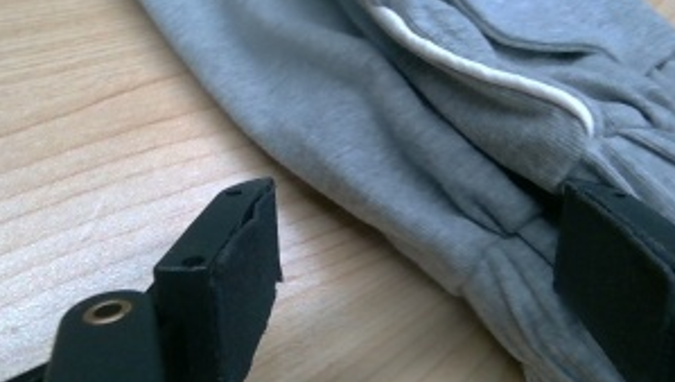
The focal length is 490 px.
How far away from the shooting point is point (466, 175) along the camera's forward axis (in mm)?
110

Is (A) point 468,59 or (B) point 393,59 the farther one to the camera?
(B) point 393,59

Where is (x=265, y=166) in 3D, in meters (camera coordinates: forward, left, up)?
(0.144, 0.021, 0.007)

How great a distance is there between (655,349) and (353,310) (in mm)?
75

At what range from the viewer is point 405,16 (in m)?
0.116

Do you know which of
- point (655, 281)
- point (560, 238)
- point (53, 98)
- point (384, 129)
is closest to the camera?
point (655, 281)

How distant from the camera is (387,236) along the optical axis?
139 mm

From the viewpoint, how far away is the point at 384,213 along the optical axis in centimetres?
11.6

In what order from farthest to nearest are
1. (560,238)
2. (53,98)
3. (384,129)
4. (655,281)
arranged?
(53,98)
(384,129)
(560,238)
(655,281)

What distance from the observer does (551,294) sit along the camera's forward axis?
9.8cm

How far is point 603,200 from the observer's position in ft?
0.271

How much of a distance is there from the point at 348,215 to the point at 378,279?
0.021m

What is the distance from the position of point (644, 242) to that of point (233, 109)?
10.9cm

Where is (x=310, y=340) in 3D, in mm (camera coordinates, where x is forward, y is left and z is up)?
(124, 7, -37)

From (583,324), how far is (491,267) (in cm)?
2.3

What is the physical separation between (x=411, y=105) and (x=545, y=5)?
5.9 cm

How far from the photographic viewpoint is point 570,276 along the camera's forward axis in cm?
9.0

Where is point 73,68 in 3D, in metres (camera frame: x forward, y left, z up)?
(0.151, 0.078, 0.036)

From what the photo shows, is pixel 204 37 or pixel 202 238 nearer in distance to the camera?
pixel 202 238

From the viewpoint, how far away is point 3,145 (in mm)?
134

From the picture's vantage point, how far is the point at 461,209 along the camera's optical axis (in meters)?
0.114

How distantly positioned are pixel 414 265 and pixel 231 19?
0.093 meters

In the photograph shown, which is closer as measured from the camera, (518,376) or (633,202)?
(633,202)
